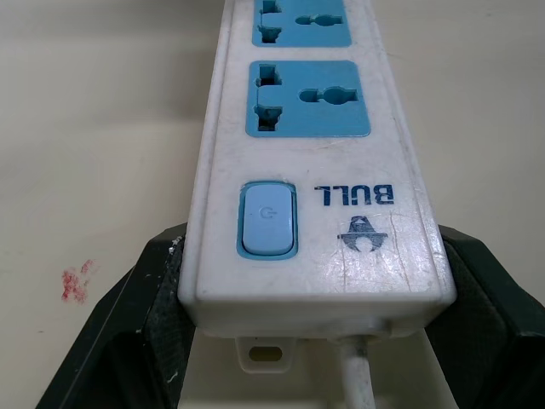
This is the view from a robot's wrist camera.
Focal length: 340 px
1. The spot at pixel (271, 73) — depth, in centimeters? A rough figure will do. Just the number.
10
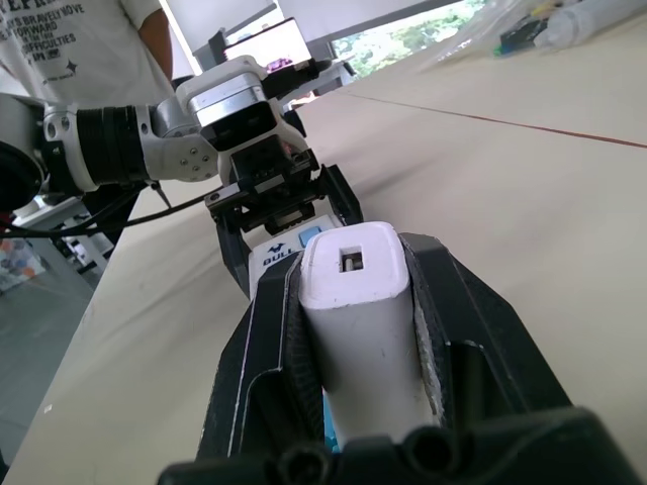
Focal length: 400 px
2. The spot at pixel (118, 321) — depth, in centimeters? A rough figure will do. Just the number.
29
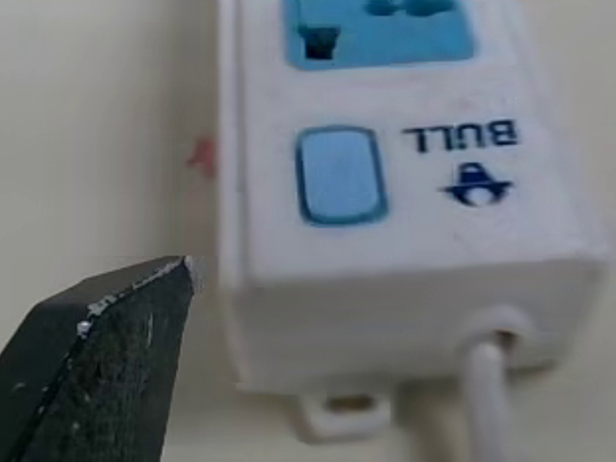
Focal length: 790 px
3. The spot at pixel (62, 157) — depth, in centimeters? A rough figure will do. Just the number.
16
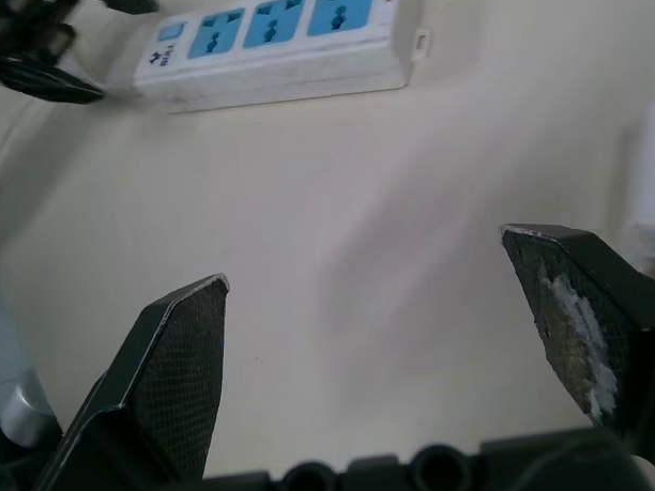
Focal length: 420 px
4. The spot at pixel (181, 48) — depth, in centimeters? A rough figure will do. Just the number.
25
